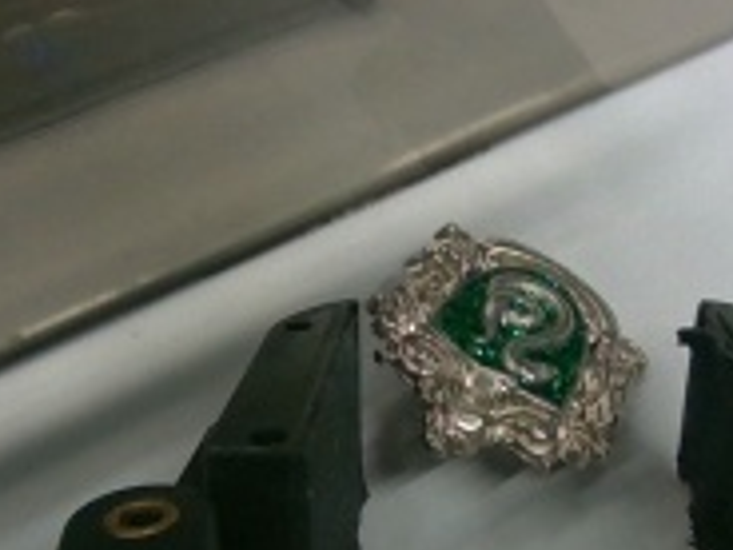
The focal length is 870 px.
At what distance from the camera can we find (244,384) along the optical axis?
0.080 m

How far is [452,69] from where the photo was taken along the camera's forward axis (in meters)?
0.149

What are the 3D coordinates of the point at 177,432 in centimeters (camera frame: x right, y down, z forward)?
(-2.4, 2.1, 11.5)

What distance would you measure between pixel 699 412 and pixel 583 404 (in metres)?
0.014

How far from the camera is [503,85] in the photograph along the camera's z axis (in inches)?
5.79

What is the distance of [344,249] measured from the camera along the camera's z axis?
0.130m

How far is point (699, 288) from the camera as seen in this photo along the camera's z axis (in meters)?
0.123

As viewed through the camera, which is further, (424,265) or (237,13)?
(237,13)

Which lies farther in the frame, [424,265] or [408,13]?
[408,13]

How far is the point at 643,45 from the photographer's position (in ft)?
0.496

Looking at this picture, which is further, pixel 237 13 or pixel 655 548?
pixel 237 13

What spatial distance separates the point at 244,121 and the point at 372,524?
0.230 feet

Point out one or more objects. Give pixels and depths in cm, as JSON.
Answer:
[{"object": "box", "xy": [1, 105], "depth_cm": 13.6}]

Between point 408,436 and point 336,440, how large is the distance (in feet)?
0.108

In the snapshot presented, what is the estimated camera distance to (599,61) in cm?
15.0

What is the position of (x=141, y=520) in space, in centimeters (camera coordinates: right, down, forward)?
(-1.8, 2.0, 6.9)

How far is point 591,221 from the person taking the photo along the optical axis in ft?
0.429

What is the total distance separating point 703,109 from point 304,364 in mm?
94
